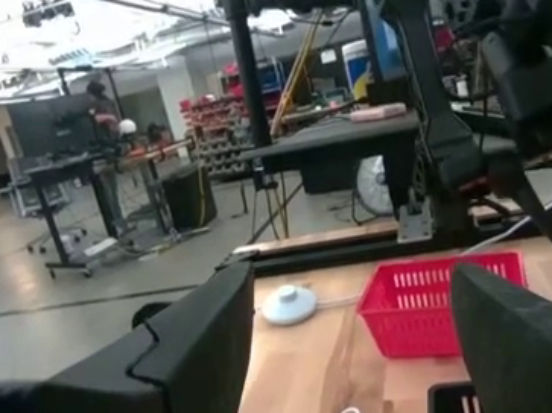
Between pixel (276, 360) and pixel (90, 257), which is at greater depth?
=> pixel (90, 257)
What is the true 3D distance from pixel (31, 155) to pixel (90, 257)? [m] Leave out the unit.
=> 0.99
Say whether pixel (470, 0) sits closer to the lens than pixel (41, 307) does. Reply YES or NO.
=> YES
Is pixel (95, 173) set back farther from the camera than pixel (342, 334)? Reply YES or NO.
=> YES
the depth at pixel (31, 155)? [m] Leave out the unit.
=> 3.94
Distance between pixel (342, 334) and pixel (41, 307) please
[m] Leave out the unit.
=> 3.63
